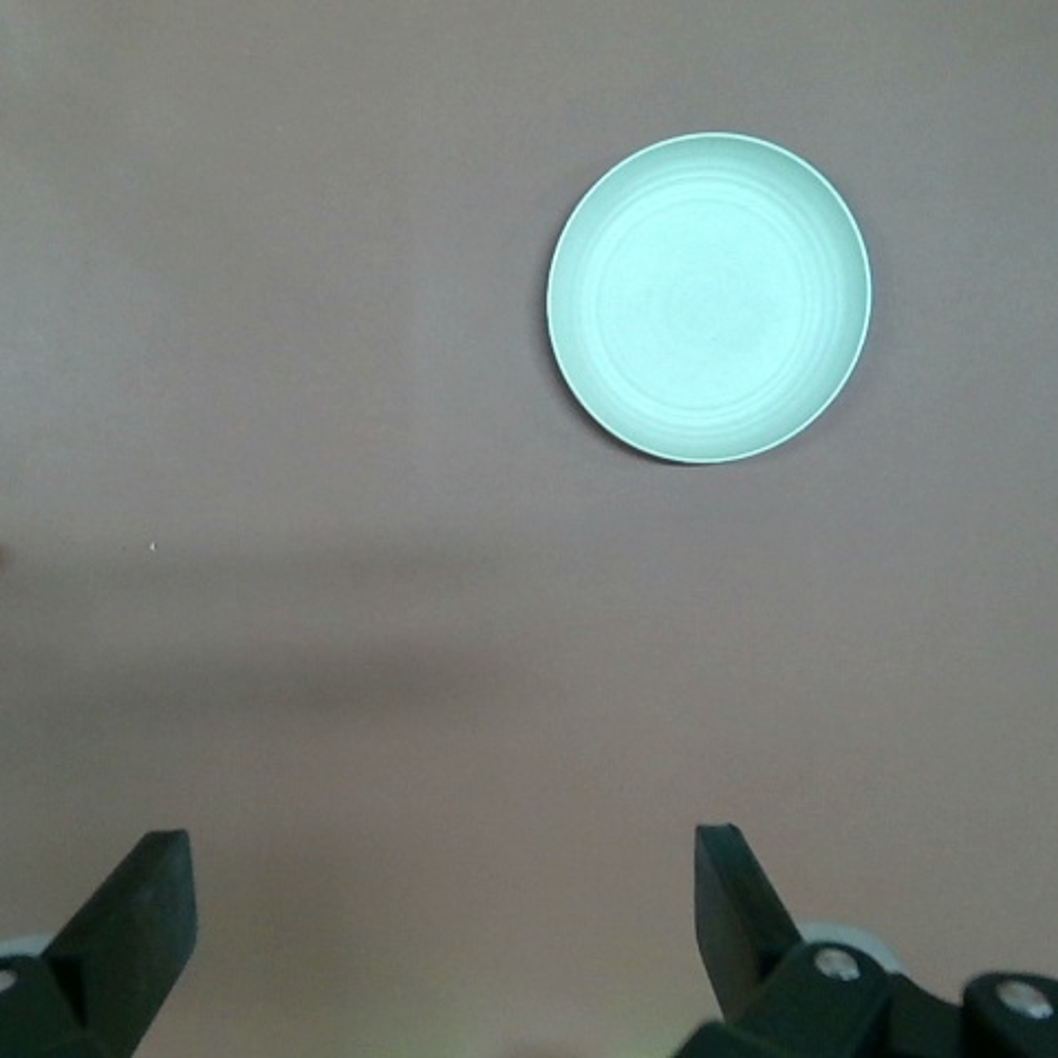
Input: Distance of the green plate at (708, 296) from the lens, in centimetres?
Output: Along the camera's viewing axis, the green plate at (708, 296) is 60.9 cm out.
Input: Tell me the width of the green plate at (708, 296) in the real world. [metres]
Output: From the image, the width of the green plate at (708, 296) is estimated at 0.226 m.
